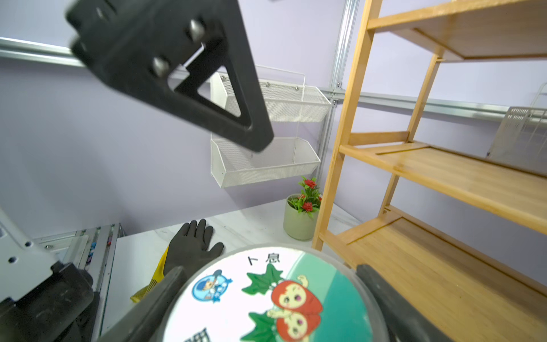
Question: Looking at this photo, would you say pixel (x=386, y=92) is nearer to the camera than pixel (x=117, y=307)? True or false?
Answer: False

Question: Under 20 centimetres from the camera, pixel (x=444, y=282)? True or false?
Answer: False

Question: Looking at this photo, what's the depth of pixel (x=180, y=245)?
Answer: That's 46.3 centimetres.

Question: From where this photo was taken, how far away is pixel (x=149, y=258)?
Answer: Depth: 44.8 centimetres.

Question: pixel (x=463, y=309) further than 10 centimetres from cam
True or false?
Answer: True

